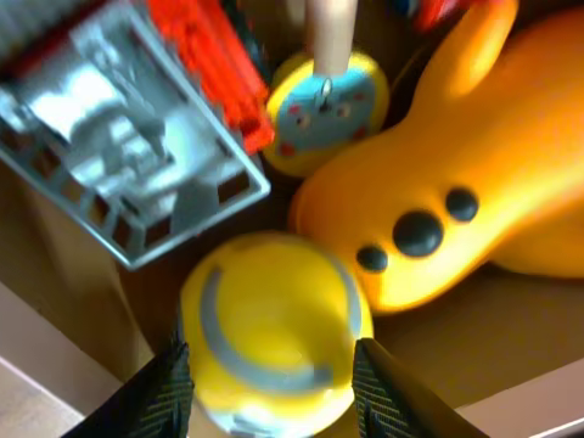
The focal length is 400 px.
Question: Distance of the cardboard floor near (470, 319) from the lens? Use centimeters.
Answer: 12.5 cm

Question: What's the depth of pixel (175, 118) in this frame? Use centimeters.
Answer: 7.2 cm

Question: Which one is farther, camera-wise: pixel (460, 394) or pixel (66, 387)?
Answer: pixel (460, 394)

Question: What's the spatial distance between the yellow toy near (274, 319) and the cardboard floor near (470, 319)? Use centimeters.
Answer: 6.8 cm

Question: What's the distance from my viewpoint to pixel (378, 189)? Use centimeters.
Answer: 11.0 cm

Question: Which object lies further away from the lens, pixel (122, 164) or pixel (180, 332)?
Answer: pixel (180, 332)

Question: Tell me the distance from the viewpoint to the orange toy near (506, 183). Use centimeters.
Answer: 11.1 cm

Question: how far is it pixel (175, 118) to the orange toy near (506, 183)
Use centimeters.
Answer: 9.0 cm

